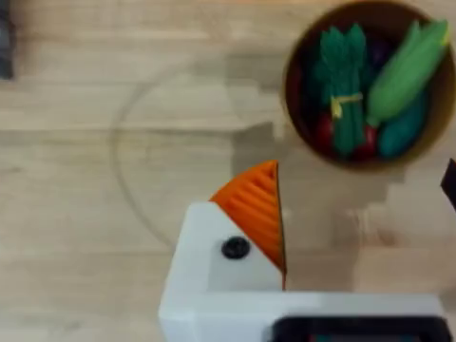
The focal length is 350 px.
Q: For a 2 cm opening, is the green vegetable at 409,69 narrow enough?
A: no
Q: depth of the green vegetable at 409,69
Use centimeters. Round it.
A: around 28 cm
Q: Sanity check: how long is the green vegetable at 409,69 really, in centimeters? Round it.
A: around 10 cm
